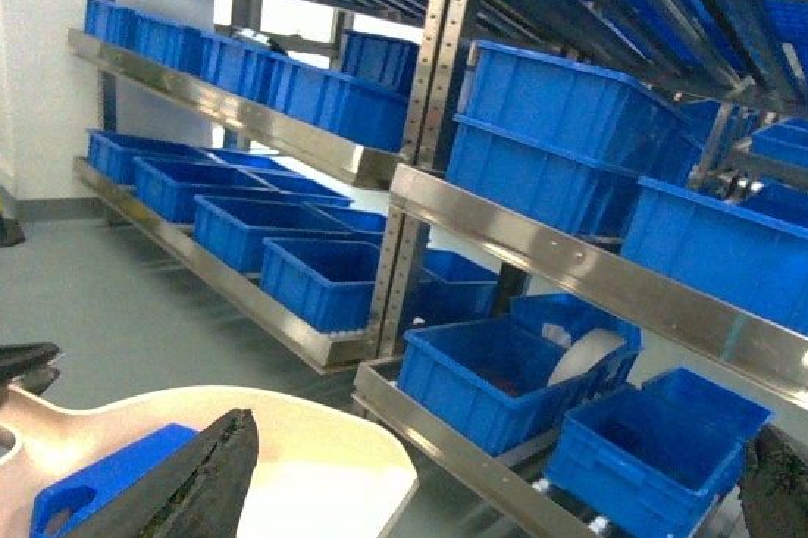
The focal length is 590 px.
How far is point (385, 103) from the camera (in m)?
1.564
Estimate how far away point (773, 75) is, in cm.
143.9
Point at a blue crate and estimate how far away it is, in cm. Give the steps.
Pixel: (785, 271)
Opposite edges: (725, 301), (754, 212)
Size in pixels = sqrt((754 - 725)^2 + (301 - 212)^2) = 94 px
Physical size: about 15.4 cm
Distance = focal length * physical size / size in pixels = 590 * 15.4 / 94 = 96.7 cm
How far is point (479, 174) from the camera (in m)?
1.270
